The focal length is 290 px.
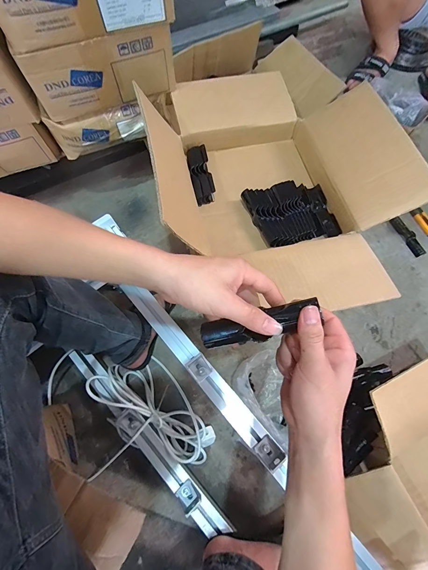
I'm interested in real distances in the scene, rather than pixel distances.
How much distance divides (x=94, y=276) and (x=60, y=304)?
0.414 ft

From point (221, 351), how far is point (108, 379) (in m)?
0.260

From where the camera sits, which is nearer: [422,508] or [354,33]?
[422,508]

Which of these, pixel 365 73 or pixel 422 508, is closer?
pixel 422 508

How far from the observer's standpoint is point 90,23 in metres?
0.457

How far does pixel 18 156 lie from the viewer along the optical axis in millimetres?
659

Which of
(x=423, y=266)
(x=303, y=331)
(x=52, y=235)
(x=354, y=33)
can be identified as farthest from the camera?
(x=354, y=33)

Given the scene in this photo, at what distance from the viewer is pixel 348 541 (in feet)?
0.807

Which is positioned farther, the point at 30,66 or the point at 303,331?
the point at 30,66

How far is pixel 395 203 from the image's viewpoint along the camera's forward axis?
1.646ft

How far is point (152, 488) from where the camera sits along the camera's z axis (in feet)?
1.939

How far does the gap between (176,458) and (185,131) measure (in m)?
0.675

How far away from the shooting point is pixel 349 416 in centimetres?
61.0

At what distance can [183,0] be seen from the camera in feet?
3.665

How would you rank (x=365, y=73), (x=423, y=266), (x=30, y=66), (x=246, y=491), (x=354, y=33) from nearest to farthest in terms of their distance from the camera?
(x=30, y=66) → (x=246, y=491) → (x=423, y=266) → (x=365, y=73) → (x=354, y=33)

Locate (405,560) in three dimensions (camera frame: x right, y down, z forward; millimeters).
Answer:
(316, 456, 474)

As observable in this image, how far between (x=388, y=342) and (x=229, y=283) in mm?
626

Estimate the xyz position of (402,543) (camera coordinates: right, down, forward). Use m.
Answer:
(0.313, 0.431, 0.478)

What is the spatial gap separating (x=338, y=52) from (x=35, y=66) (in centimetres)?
115.9

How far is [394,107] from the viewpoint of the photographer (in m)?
0.883

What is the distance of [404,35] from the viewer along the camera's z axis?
3.453 feet

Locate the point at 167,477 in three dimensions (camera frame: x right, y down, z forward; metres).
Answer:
(-0.095, 0.389, 0.580)

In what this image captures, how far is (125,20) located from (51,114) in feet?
0.759
